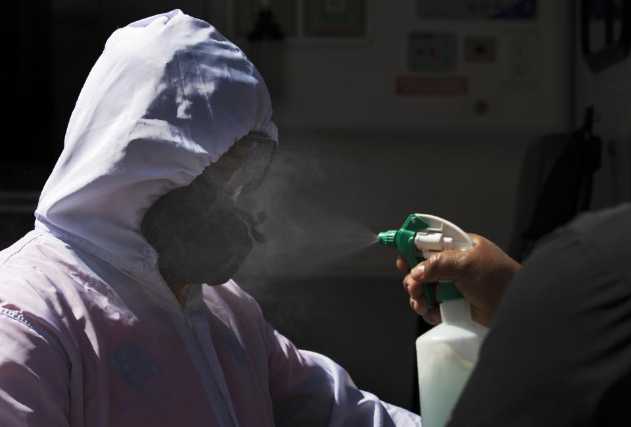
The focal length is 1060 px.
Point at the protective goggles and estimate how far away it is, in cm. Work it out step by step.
Location: (242, 166)
Opposite edges: (221, 186), (273, 139)
Size in pixels = √((273 − 221)² + (186 − 139)²) = 70 px
Real size ≈ 8.7 cm
Depth = focal length × real size ÷ size in pixels = 1060 × 8.7 ÷ 70 = 131.7 cm
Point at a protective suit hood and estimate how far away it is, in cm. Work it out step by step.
Location: (148, 132)
Opposite edges: (67, 241), (221, 35)
Size in pixels = √((221 − 67)² + (241 − 35)²) = 257 px
Real size ≈ 28.6 cm
Depth = focal length × real size ÷ size in pixels = 1060 × 28.6 ÷ 257 = 118.0 cm
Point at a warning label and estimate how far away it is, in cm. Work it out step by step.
Location: (432, 85)
Opposite edges: (395, 85), (468, 86)
Size in pixels = √((468 − 395)² + (86 − 85)²) = 73 px
Real size ≈ 15.6 cm
Depth = focal length × real size ÷ size in pixels = 1060 × 15.6 ÷ 73 = 226.5 cm
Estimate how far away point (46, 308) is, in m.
1.081
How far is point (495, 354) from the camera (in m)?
0.825
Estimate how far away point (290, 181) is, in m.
1.529
